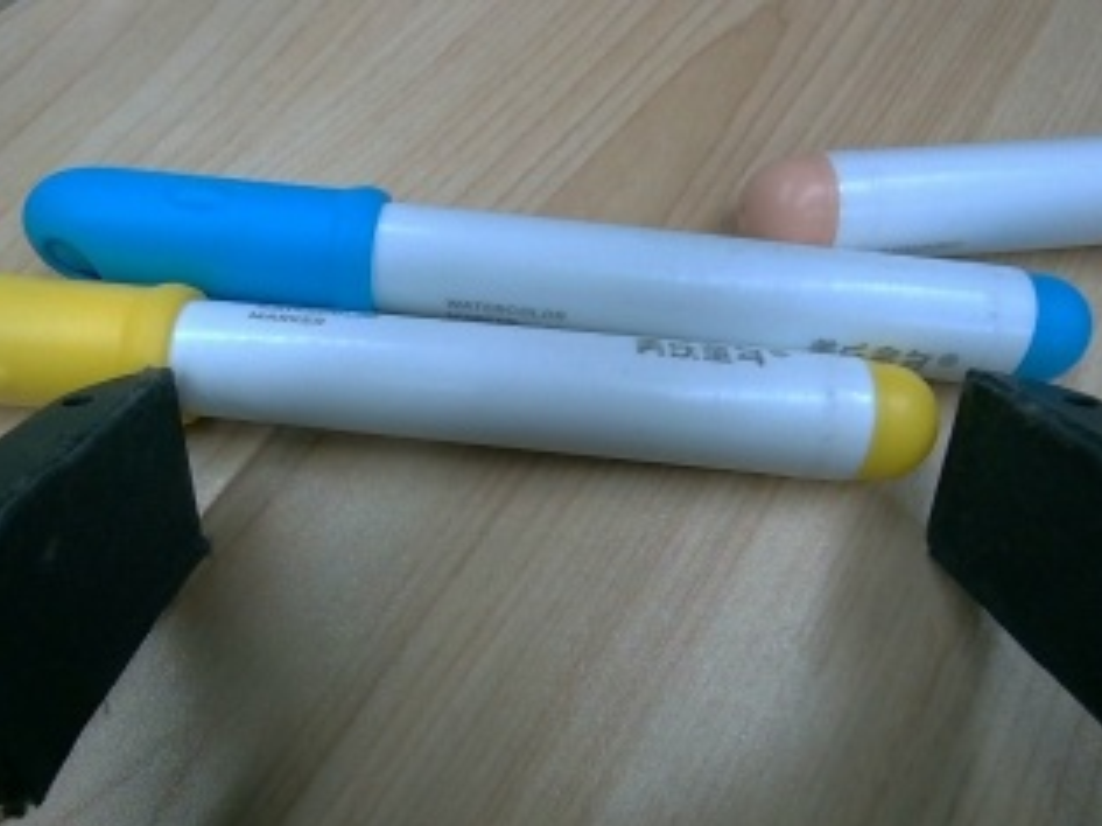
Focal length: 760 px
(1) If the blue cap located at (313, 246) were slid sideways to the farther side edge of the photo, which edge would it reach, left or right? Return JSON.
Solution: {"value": "right"}
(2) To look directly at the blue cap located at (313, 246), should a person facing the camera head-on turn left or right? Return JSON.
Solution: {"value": "right"}
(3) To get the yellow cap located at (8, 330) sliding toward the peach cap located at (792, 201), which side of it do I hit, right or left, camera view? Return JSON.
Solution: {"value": "left"}
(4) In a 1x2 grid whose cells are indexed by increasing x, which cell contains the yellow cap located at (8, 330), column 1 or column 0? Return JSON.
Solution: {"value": "column 0"}
